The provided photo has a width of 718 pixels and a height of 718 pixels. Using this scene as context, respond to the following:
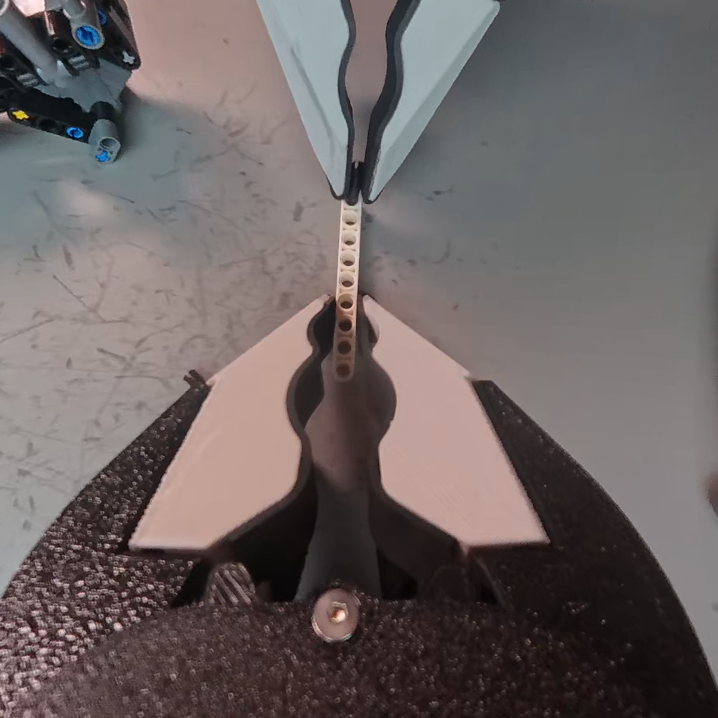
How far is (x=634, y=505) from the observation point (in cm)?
14.7

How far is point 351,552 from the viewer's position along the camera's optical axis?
140mm

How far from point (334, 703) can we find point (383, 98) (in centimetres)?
14.2

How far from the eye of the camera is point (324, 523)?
0.141 m

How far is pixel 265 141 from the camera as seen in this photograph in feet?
0.541

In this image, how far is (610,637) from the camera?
0.055 metres

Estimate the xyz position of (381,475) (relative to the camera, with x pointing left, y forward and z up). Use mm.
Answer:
(-4, 75, -21)

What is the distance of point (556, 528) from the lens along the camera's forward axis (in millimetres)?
67

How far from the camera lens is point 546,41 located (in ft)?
0.590

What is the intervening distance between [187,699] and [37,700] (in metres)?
0.017

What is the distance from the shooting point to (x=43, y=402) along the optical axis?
0.143 m

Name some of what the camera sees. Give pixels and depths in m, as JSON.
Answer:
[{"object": "white Technic beam", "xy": [348, 258], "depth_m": 0.154}]

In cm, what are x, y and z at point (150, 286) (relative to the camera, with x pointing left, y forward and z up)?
(7.7, 15.2, 2.7)

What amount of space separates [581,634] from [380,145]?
4.97 inches

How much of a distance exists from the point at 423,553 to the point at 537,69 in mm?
201
